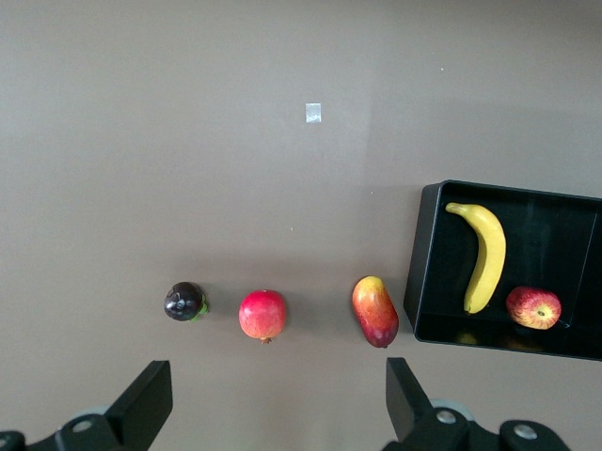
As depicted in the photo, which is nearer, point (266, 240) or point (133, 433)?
point (133, 433)

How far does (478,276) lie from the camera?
0.592m

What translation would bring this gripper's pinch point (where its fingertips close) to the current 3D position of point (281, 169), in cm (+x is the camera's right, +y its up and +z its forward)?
(-2.6, 16.1, 43.3)

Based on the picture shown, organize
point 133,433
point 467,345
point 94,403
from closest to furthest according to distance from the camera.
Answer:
point 133,433, point 467,345, point 94,403

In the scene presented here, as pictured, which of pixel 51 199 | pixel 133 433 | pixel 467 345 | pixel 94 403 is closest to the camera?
pixel 133 433

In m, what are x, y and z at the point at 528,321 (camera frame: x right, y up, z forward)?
(0.359, -0.148, 0.579)

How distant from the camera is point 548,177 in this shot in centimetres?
60.1

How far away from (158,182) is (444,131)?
47.6cm

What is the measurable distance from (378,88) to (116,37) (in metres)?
0.420

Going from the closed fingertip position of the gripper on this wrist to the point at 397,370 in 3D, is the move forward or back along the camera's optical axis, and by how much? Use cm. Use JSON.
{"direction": "back", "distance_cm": 2.8}

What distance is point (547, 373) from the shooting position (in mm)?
660

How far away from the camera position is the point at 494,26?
563 mm

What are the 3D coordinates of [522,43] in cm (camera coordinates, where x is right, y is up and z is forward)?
(34.3, 29.2, 56.7)

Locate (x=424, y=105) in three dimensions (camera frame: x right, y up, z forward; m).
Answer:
(0.194, 0.199, 0.582)

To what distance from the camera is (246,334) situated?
25.39 inches

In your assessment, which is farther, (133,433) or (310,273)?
(310,273)

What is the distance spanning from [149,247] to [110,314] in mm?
143

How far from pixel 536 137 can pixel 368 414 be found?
1.853 ft

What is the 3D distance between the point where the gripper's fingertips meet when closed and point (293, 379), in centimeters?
53.8

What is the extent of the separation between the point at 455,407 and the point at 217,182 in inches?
23.24

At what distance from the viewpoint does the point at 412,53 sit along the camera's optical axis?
1.867 ft

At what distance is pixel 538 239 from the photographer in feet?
2.027

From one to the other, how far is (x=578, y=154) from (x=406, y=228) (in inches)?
11.97

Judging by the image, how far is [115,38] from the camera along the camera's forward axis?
1.855 feet

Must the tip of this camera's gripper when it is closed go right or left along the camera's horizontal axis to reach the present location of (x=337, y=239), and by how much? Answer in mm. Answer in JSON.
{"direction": "right", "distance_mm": 66}

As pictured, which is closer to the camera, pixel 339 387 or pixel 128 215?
pixel 128 215

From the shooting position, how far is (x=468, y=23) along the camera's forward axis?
56.2 centimetres
